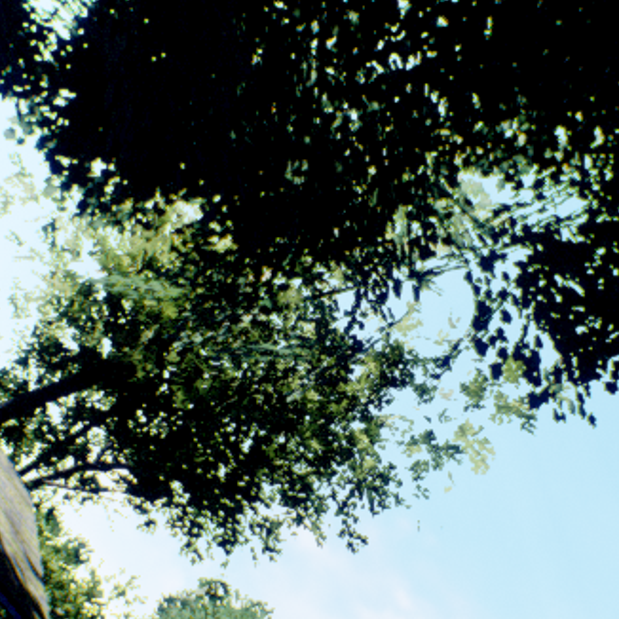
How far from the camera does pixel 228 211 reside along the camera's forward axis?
12.4 metres

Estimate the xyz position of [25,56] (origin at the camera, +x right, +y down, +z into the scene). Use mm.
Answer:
(-4916, -4343, 11784)

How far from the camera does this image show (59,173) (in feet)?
39.3

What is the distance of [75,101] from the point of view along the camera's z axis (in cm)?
1213

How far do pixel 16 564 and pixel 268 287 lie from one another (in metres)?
7.73

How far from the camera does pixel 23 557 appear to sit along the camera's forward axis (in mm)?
8751

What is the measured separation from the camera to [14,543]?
872 centimetres

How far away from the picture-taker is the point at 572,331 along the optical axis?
7.81 metres

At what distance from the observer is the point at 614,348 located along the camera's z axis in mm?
9058

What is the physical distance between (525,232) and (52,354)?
59.8 feet

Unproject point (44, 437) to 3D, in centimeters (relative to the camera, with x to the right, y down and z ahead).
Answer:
(-997, 501, 2351)

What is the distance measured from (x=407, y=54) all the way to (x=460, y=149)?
6.80 ft

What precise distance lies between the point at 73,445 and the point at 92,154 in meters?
11.3

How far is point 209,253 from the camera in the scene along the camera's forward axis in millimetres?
14074

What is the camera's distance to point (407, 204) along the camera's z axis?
12196 millimetres

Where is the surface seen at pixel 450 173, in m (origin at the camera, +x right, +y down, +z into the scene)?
(2.63, -2.41, 11.31)
